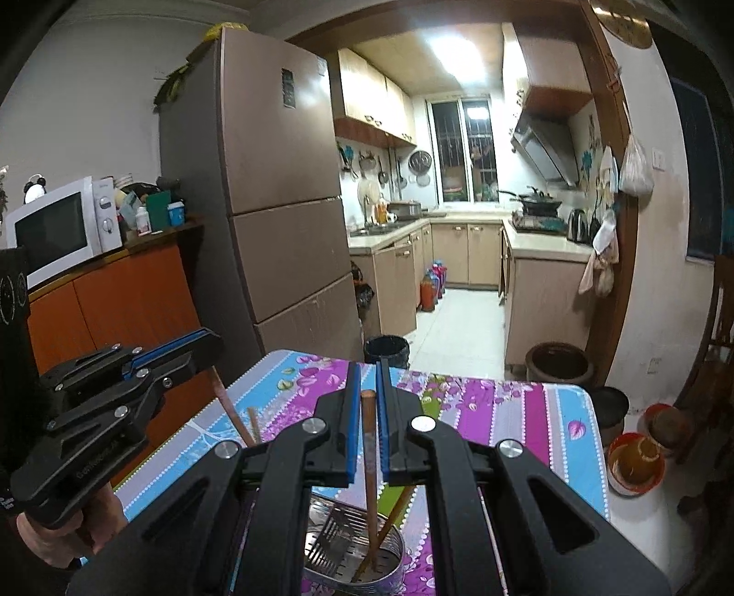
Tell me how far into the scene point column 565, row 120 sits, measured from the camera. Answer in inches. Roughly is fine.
It's 50 inches away.
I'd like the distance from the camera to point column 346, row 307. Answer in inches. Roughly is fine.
50 inches.
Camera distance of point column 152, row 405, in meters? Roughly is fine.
About 0.09 meters from the camera.
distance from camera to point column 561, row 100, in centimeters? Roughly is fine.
Looks like 98 centimeters.
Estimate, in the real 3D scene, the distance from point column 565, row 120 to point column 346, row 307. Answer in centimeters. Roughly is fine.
Best guess: 196 centimeters.
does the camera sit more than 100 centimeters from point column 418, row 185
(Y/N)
Y.
